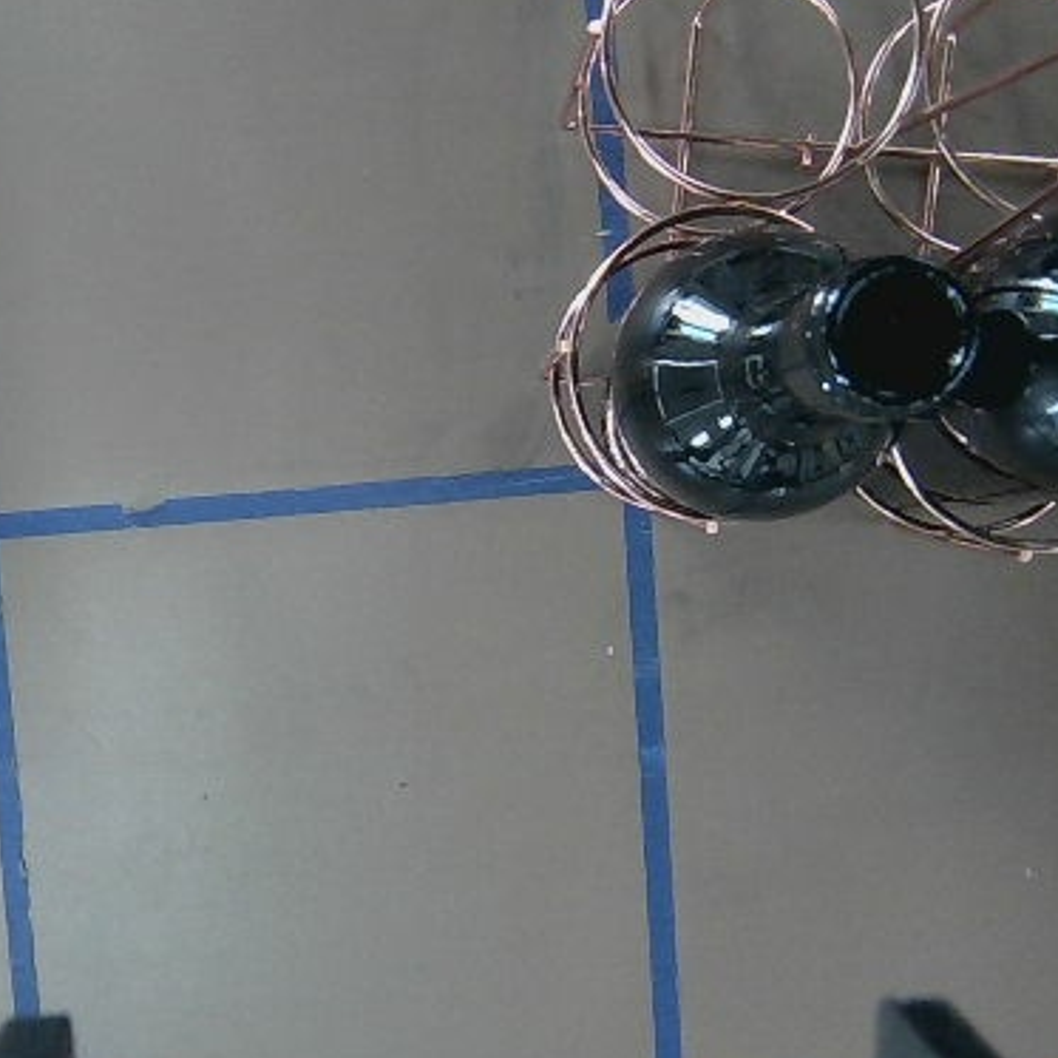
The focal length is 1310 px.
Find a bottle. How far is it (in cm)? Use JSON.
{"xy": [775, 358], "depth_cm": 26.9}
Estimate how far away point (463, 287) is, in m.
0.48
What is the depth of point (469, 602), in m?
0.48
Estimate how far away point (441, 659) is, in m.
0.49
